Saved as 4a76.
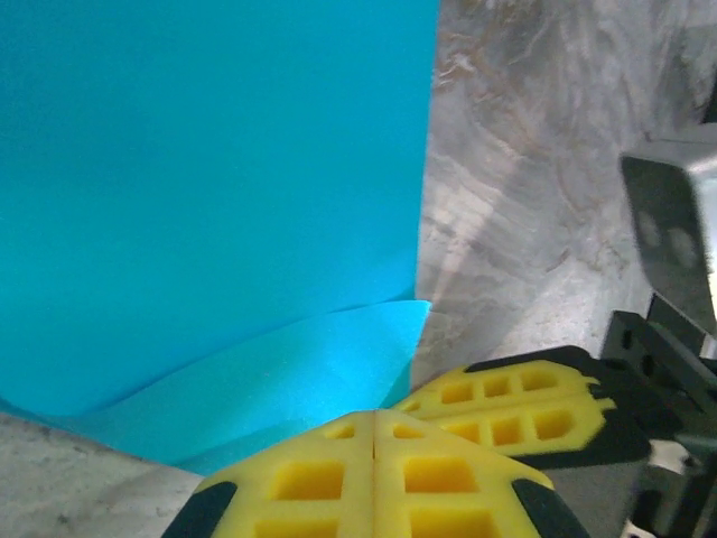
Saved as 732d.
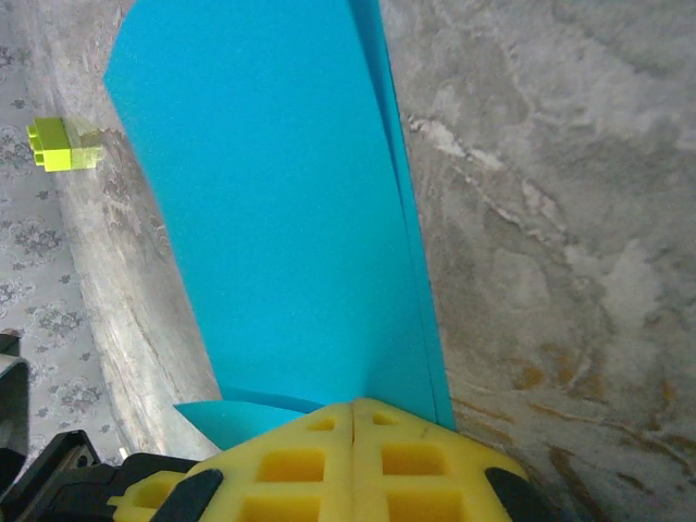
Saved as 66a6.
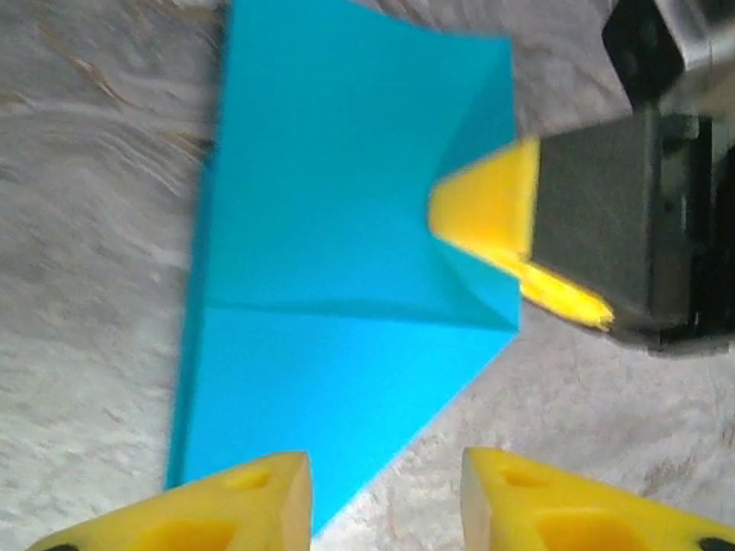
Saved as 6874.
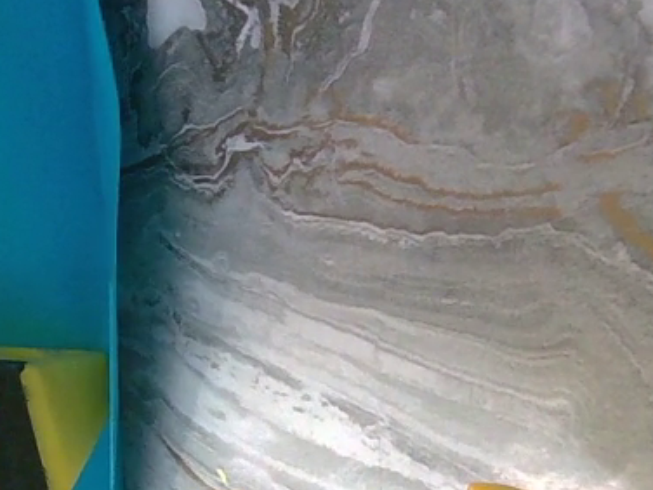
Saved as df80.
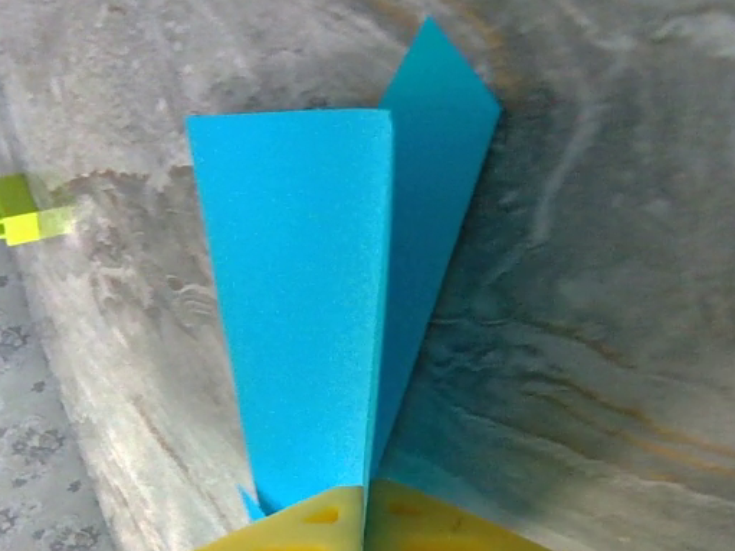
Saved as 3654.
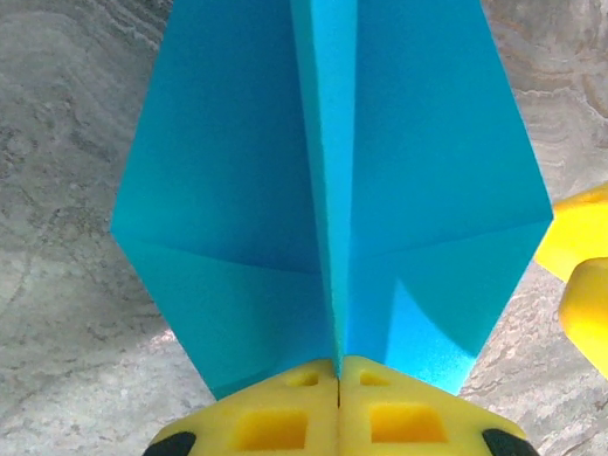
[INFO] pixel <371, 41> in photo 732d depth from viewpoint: 68 millimetres
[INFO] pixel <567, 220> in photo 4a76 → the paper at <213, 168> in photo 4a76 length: 174 millimetres
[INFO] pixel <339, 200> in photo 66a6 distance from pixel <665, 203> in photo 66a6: 93 millimetres
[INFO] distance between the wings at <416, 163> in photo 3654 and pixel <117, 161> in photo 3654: 61 millimetres
